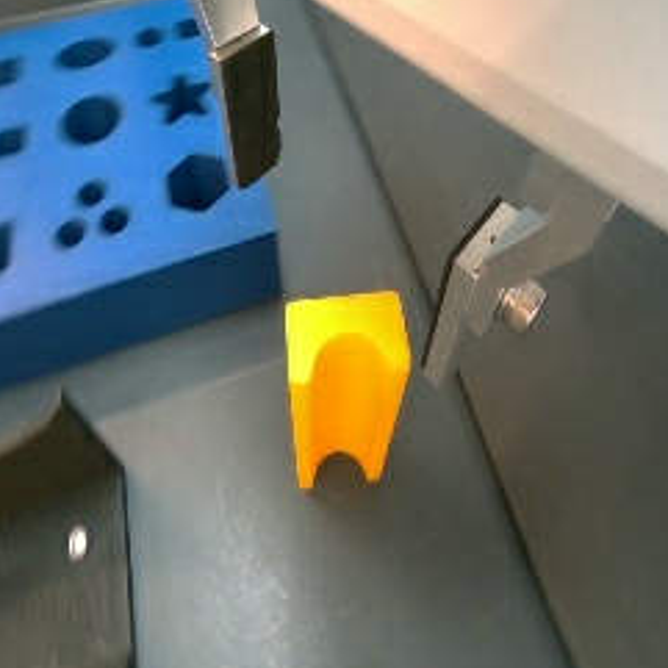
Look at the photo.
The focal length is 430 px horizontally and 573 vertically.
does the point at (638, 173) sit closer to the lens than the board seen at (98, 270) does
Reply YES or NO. YES
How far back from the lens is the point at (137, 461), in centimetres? 25.1 cm
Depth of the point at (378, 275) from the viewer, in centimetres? 31.3 cm
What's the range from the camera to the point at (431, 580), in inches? 9.1 in
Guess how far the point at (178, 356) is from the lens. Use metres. 0.281 m
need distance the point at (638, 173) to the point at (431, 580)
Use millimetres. 203 mm
